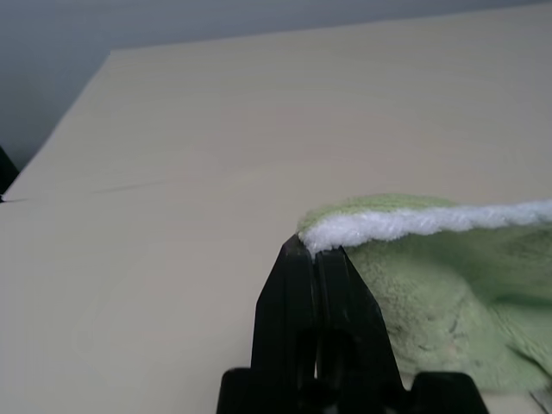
pixel 266,98 depth value: 55 centimetres.
pixel 35,399 compared to pixel 24,297, nearer: Pixel 35,399.
range to pixel 169,341: 26 centimetres.
pixel 161,179 depth: 40 centimetres.
depth to pixel 197,112: 53 centimetres.
pixel 395,166 observed depth: 40 centimetres.
point-to-point distance pixel 169,341–pixel 395,166: 31 centimetres.
true distance pixel 161,179 to pixel 197,112: 17 centimetres.
